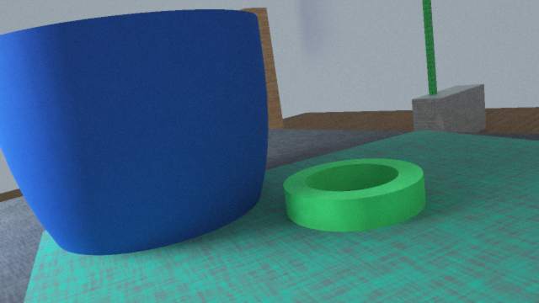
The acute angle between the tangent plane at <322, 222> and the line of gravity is 0 degrees.
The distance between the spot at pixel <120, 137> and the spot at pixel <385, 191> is 19 cm.
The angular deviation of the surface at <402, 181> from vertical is 90 degrees.
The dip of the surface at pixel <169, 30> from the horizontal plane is 90 degrees.
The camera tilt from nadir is 79 degrees.
